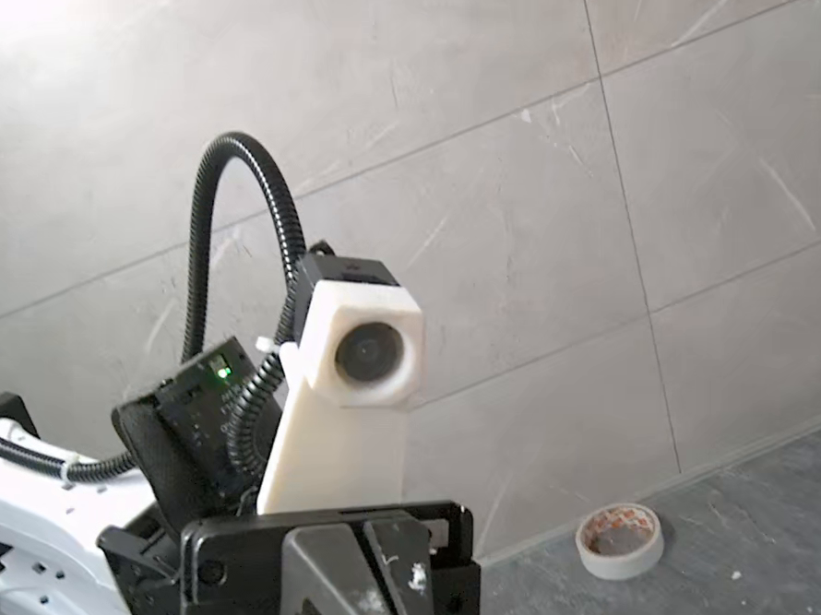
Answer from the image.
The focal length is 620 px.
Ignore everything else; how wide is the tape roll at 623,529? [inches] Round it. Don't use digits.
four inches
